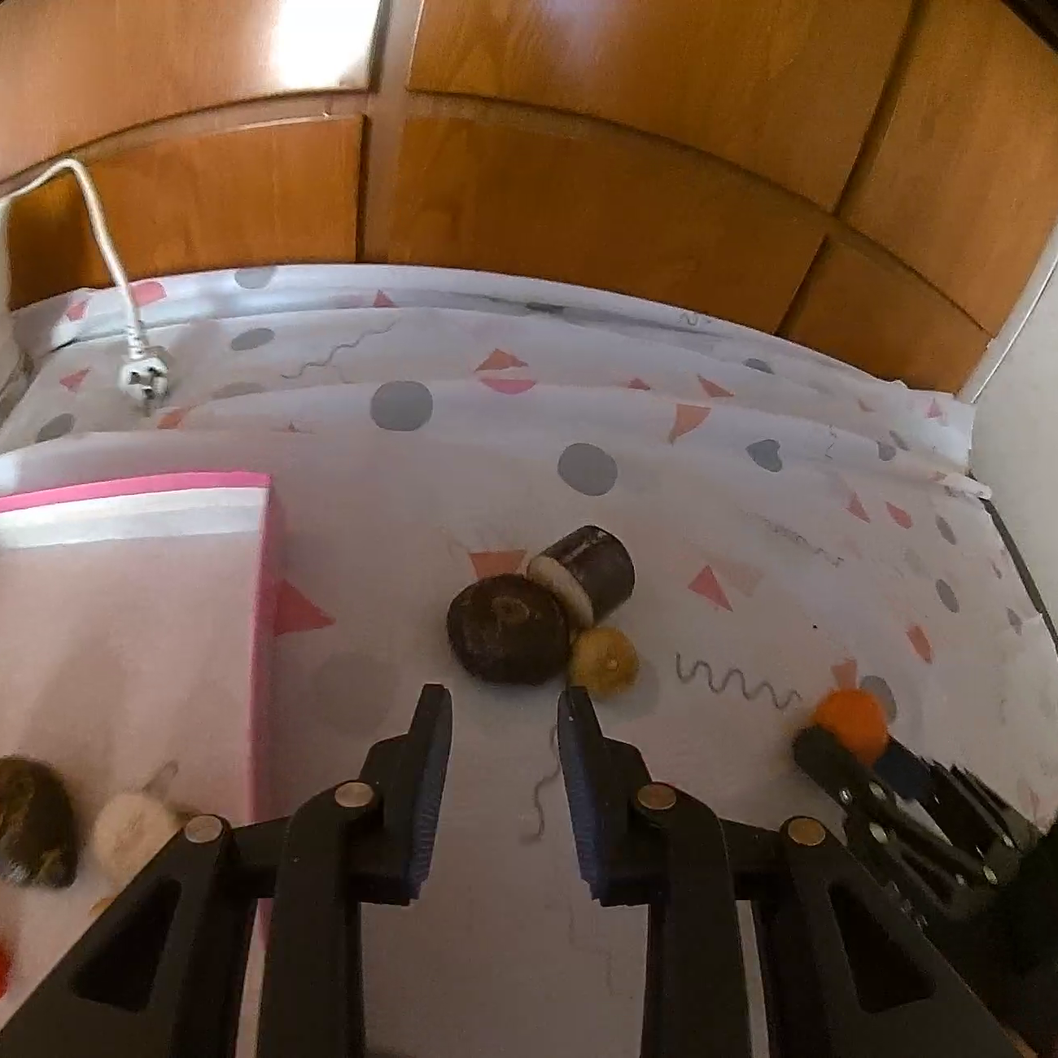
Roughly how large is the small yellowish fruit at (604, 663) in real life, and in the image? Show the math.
Real size: about 2.5 cm
Endpoints: (597, 696), (613, 627)
Size in pixels = sqrt((613 - 597)^2 + (696 - 627)^2) = 71 px
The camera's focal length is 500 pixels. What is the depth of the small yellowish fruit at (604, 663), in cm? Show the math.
Distance = focal length * real size / size in pixels = 500 * 2.5 / 71 = 17.6 cm
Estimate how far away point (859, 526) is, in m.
0.281
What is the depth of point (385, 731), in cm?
15.6
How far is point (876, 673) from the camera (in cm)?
21.2
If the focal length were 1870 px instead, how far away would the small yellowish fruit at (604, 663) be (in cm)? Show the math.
Distance = focal length * real size / size in pixels = 1870 * 2.5 / 71 = 65.8 cm
